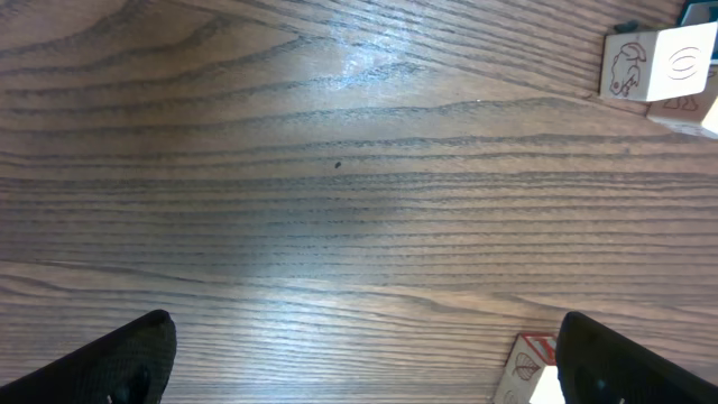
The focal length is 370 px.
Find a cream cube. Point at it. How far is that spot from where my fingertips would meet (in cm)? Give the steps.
Where the fingertips would meet: pixel (356, 332), depth ~ 9.5 cm
Cream cube: pixel (656, 61), depth ~ 16.0 cm
Forward = object depth - fingertip depth = 16.0 - 9.5 = 6.5 cm
Right of the fingertips ~ 13.2 cm
Down from the fingertips ~ -9.7 cm
Distance = sqrt(forward**2 + right**2 + down**2) = sqrt(6.5**2 + 13.2**2 + (-9.7)**2) = 17.6 cm
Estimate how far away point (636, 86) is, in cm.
16.9
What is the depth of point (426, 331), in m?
0.228
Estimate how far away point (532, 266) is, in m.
0.226
